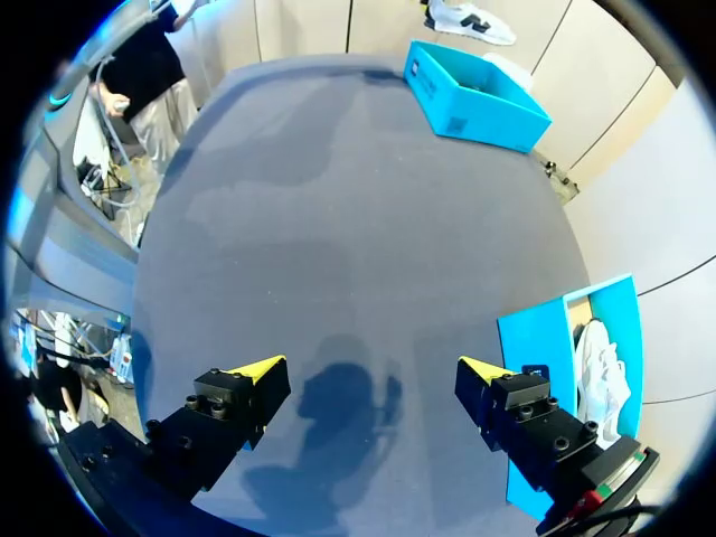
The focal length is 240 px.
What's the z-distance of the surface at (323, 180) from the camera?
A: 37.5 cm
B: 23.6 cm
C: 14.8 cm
A: 37.5 cm

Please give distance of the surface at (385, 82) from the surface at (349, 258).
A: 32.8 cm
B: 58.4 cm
B: 58.4 cm

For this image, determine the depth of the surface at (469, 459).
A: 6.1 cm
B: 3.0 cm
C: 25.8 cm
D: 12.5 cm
C: 25.8 cm

